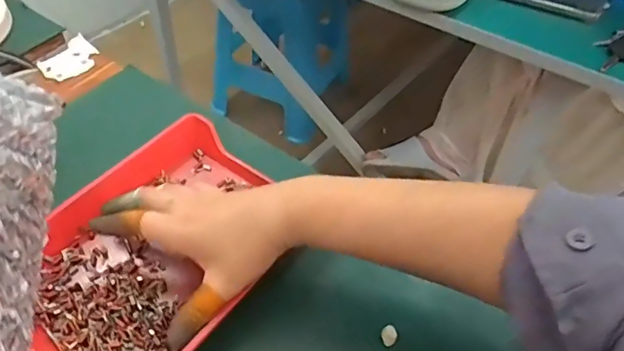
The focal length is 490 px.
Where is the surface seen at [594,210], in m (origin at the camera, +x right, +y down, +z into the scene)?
(0.151, 0.019, 0.273)

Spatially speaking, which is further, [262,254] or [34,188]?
[262,254]

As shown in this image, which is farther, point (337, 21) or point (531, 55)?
point (337, 21)

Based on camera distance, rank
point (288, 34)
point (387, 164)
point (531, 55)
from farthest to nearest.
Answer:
1. point (288, 34)
2. point (387, 164)
3. point (531, 55)

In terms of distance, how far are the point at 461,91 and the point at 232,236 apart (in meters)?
0.931

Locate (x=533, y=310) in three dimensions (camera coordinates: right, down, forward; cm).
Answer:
(12.0, 7.4, 27.3)

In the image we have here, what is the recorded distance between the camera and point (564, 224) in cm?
27.2

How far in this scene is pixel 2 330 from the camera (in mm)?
197

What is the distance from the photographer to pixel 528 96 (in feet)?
3.480

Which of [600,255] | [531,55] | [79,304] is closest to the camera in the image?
[600,255]

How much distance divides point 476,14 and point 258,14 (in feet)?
2.882

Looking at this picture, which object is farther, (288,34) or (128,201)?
(288,34)

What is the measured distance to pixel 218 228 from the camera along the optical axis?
33.0 centimetres

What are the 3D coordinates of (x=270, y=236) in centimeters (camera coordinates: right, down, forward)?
(-2.9, 4.1, 32.7)

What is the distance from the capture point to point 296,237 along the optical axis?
0.328m

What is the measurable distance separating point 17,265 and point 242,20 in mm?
985

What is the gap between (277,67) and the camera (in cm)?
111.4

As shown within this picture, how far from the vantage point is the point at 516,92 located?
1.073m

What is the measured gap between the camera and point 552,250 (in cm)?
27.1

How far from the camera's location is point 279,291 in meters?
0.414

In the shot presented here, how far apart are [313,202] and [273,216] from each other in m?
0.029

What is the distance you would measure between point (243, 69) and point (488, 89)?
762mm

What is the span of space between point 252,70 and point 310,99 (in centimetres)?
48.8
